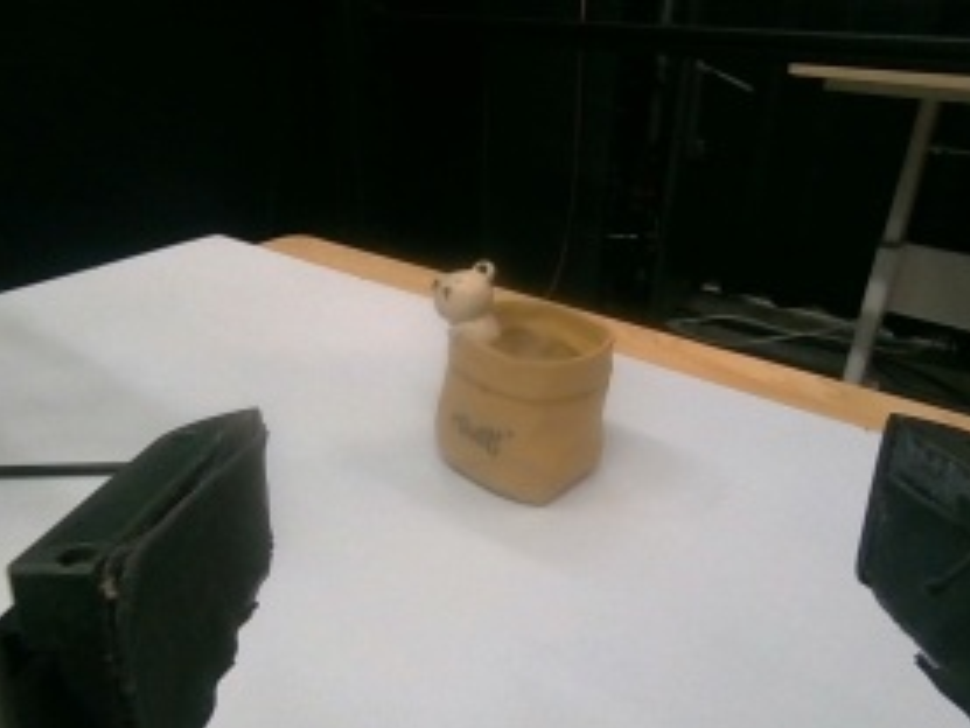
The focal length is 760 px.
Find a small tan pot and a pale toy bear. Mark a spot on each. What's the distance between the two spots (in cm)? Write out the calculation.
Small tan pot: pixel (523, 393), depth ≈ 33.5 cm
Pale toy bear: pixel (460, 288), depth ≈ 34.2 cm
Gap across the image ≈ 5.5 cm
Depth gap = 34.2 - 33.5 = 0.7 cm
Straight-line distance = √(gap across the image² + depth gap²) = √(5.5² + 0.7²) = 5.5 cm
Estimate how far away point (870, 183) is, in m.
1.950
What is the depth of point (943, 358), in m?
1.942
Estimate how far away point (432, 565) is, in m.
0.327
